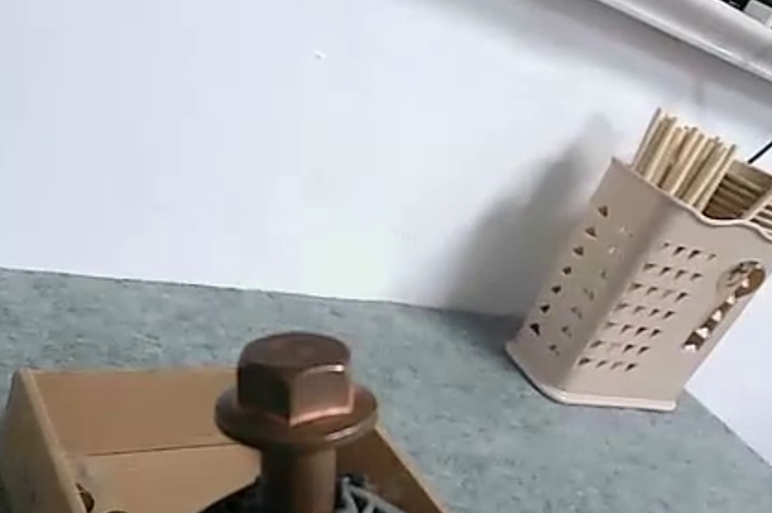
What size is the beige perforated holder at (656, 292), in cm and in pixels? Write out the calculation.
Real size ≈ 16.0 cm
Opposite edges: (588, 403), (698, 213)
Apparent size = √((698 - 588)² + (403 - 213)²) = 220 px
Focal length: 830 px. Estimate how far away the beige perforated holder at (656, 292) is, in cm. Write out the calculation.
Depth = focal length · real size / apparent size = 830 · 16.0 / 220 = 60.4 cm
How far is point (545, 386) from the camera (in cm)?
62.6
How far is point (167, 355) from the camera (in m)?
0.468
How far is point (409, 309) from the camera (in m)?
0.653
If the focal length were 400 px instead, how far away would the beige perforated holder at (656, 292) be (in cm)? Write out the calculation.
Depth = focal length · real size / apparent size = 400 · 16.0 / 220 = 29.1 cm
